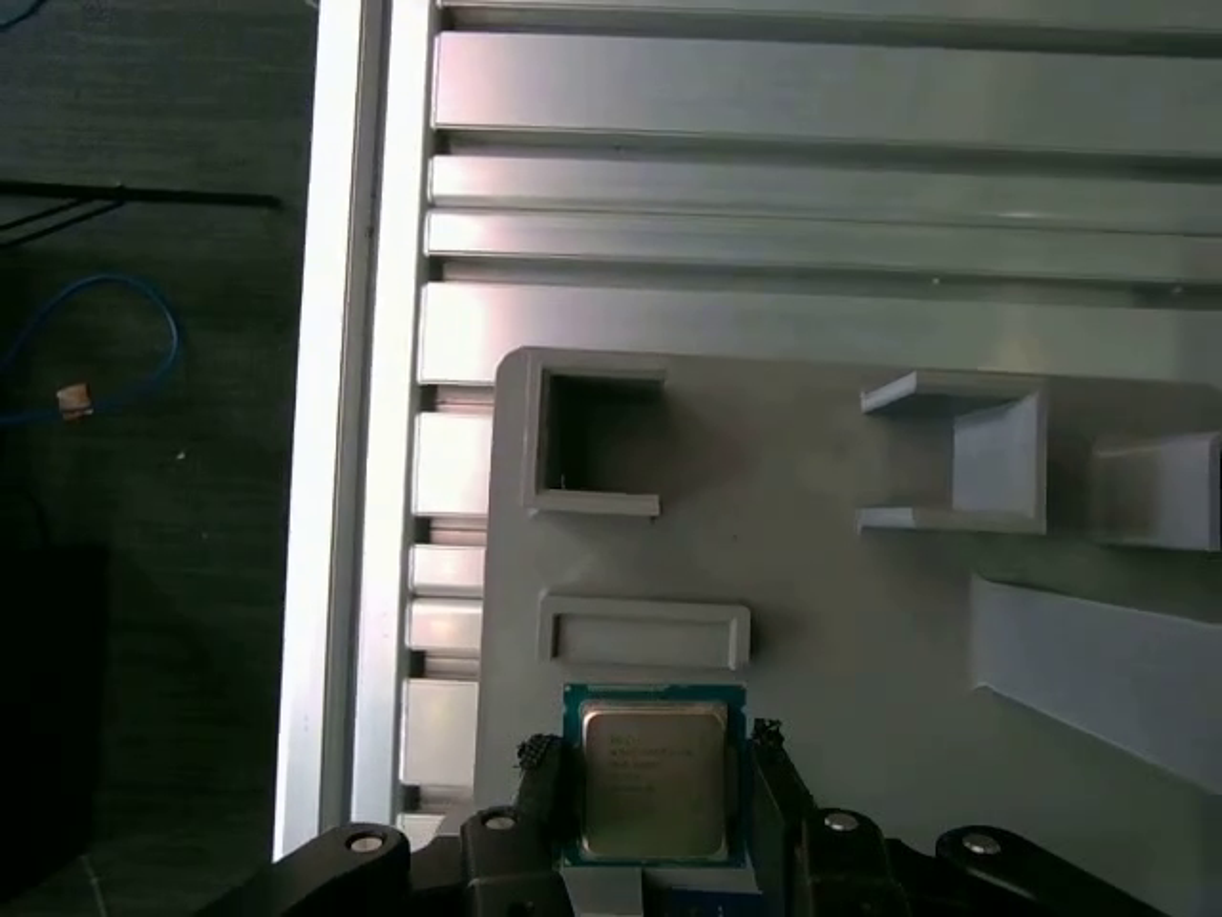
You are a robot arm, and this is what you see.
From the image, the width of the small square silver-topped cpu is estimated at 0.028 meters.
